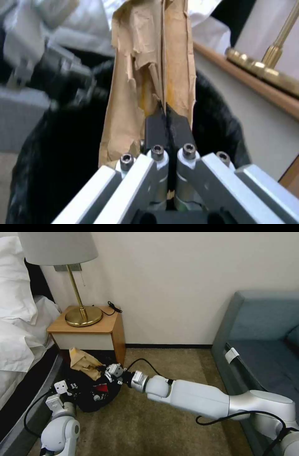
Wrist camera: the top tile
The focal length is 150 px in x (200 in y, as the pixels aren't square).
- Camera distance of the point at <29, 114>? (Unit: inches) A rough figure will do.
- Approx. 17 in.
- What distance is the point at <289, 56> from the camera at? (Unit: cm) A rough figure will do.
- Approx. 55 cm.
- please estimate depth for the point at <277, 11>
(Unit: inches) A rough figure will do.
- Approx. 23 in.
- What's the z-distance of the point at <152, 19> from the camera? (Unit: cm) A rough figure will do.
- Approx. 14 cm.
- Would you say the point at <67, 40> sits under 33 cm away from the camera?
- No.
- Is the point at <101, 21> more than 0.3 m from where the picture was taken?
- Yes.
